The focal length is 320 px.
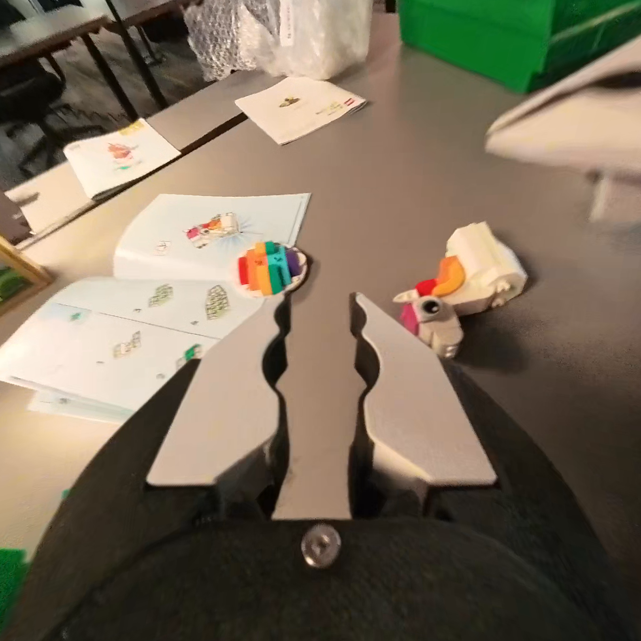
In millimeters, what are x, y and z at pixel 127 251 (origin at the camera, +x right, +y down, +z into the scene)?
(-184, -65, 308)

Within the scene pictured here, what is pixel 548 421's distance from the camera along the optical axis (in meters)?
0.17

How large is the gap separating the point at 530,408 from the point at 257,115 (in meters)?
0.49

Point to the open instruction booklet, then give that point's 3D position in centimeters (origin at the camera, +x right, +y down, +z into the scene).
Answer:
[130,334], at (-13.8, 1.1, 23.3)

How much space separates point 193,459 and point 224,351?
0.04 metres

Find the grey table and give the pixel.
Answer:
[417,178]

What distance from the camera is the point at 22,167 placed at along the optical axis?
2.42 m

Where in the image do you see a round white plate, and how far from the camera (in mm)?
(272,273), 254 mm

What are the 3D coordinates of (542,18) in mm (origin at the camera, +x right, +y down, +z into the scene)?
(210, -284, 305)

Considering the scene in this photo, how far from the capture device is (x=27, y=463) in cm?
21.7

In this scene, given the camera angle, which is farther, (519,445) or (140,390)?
(140,390)

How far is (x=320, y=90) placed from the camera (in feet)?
1.51

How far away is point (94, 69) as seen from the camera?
375.5 centimetres

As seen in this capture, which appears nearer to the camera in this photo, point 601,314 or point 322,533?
point 322,533

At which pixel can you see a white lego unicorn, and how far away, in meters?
[475, 277], 0.200 meters

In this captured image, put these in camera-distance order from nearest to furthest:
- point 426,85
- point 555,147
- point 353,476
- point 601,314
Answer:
point 555,147 < point 353,476 < point 601,314 < point 426,85

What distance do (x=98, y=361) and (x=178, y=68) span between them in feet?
13.63

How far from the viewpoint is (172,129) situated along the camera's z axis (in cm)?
48.8

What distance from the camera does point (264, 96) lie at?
488 mm

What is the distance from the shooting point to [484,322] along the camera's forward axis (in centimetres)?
21.5

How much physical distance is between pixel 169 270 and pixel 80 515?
26.7 cm
